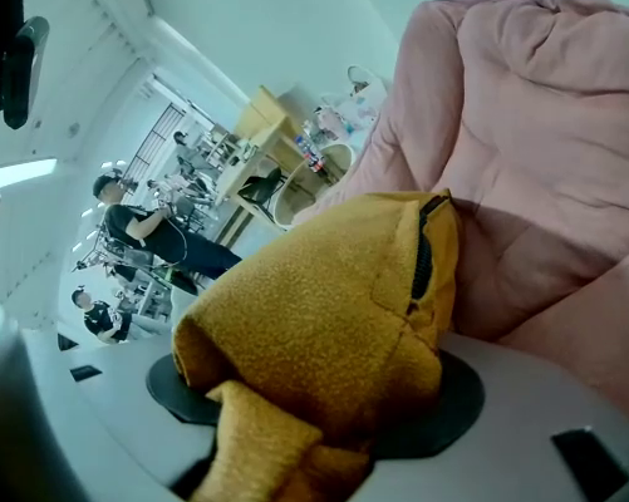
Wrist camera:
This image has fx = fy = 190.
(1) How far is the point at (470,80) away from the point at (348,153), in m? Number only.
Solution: 0.883
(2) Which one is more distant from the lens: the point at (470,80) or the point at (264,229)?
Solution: point at (264,229)
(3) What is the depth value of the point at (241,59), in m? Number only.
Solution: 0.997
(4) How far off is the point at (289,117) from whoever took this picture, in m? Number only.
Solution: 1.125
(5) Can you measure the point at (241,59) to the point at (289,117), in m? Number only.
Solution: 0.684
